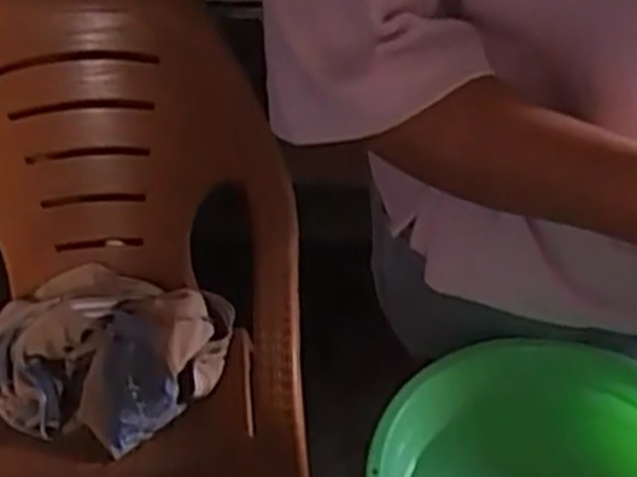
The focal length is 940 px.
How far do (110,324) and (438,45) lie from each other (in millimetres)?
808

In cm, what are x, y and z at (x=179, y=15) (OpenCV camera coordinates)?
(-18.4, -29.5, 122.0)

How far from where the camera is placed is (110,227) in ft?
4.359

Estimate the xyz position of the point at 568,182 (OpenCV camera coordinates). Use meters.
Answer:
(0.125, -0.028, 0.474)

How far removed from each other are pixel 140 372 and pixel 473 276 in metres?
0.644

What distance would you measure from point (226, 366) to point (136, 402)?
128 mm

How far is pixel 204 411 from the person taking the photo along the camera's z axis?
118.5cm

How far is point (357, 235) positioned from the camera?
141.0 centimetres

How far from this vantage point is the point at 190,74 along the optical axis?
1264 mm

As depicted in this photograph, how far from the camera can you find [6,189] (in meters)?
1.282

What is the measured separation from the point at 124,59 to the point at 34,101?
13.9cm

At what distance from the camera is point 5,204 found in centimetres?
128.1

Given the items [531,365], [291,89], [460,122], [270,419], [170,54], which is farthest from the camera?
[170,54]

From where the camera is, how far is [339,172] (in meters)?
1.432

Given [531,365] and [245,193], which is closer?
[531,365]

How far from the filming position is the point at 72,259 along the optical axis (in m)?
1.330

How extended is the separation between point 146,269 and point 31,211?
178mm

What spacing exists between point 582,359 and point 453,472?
0.118m

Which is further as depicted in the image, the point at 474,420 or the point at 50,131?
the point at 50,131

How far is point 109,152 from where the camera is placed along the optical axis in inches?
51.15

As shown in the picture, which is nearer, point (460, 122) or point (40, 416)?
point (460, 122)

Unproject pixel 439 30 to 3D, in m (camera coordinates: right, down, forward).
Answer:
(0.067, -0.116, 0.520)

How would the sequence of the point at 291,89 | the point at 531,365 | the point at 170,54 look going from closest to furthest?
the point at 291,89, the point at 531,365, the point at 170,54
